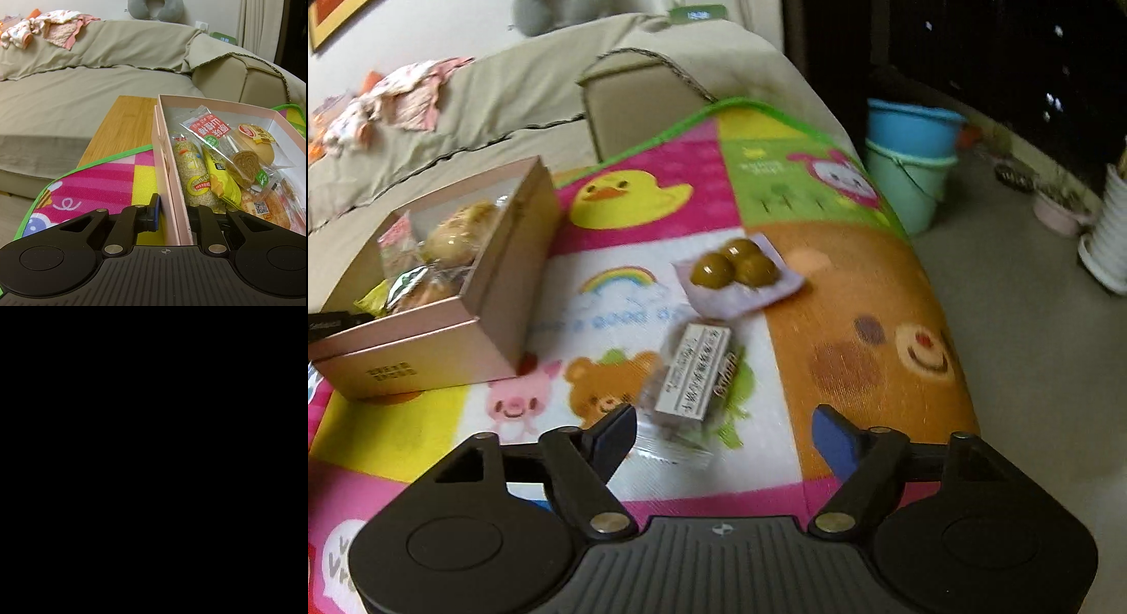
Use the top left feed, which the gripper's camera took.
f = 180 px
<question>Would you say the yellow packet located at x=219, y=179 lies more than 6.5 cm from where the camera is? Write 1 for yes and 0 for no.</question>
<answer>1</answer>
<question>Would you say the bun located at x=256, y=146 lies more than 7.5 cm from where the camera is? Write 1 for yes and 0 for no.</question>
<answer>1</answer>
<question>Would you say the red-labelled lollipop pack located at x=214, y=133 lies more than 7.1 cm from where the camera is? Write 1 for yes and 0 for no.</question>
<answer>1</answer>
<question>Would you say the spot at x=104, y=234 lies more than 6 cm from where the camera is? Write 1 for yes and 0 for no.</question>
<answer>1</answer>
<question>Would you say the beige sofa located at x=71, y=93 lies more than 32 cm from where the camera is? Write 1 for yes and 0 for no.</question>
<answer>1</answer>
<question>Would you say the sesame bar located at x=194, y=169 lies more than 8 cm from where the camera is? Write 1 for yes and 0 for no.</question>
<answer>1</answer>
